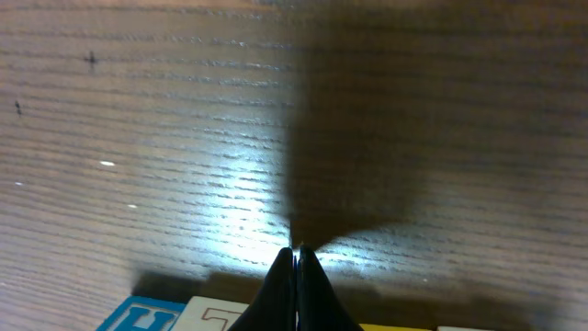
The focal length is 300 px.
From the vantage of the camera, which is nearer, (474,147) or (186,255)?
(474,147)

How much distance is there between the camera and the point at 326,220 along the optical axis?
9.8 cm

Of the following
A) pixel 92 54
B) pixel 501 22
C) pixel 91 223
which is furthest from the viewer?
pixel 91 223

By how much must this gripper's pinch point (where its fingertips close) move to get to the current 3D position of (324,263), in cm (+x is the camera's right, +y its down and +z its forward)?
(1.2, -0.1, 0.8)

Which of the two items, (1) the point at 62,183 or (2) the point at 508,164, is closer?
(2) the point at 508,164

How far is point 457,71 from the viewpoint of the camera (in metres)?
0.078

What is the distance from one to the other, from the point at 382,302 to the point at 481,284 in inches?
1.26

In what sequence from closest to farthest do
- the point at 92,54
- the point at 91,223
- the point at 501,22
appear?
the point at 501,22
the point at 92,54
the point at 91,223

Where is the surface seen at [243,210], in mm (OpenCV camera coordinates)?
(-16, 16, 102)

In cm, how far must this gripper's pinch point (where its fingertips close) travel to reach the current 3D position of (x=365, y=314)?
3.5

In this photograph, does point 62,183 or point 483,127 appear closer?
point 483,127

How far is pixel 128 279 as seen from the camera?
0.122 metres

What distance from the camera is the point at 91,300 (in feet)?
0.426

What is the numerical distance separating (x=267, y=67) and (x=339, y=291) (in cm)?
7.9

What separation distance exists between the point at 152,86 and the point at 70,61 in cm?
3.0

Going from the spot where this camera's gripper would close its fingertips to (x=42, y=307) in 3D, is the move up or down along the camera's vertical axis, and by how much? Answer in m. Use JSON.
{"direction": "down", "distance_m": 0.032}

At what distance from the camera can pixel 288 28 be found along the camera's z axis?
0.082m

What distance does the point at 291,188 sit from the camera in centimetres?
9.6

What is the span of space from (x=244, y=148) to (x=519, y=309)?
10.2 cm

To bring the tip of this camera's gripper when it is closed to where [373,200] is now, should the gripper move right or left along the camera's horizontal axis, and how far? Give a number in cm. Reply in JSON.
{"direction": "right", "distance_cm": 2.6}

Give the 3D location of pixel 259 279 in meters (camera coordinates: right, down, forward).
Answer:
(-0.012, 0.042, 0.110)

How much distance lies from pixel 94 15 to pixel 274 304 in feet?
0.324

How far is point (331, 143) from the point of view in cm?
9.0

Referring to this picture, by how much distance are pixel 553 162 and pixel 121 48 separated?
0.130 meters

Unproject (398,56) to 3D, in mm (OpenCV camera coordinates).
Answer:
(29, -29, 79)

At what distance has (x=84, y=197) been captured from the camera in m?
0.113

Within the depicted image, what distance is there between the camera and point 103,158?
10.6cm
